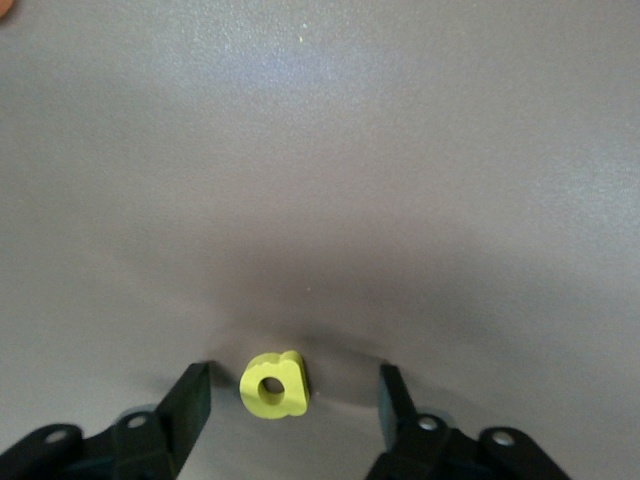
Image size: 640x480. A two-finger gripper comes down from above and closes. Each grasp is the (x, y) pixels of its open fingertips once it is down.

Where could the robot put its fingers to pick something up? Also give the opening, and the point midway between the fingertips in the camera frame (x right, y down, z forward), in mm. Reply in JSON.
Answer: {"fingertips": [[218, 384], [335, 374]], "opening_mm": 47, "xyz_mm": [-18, 55, 152]}

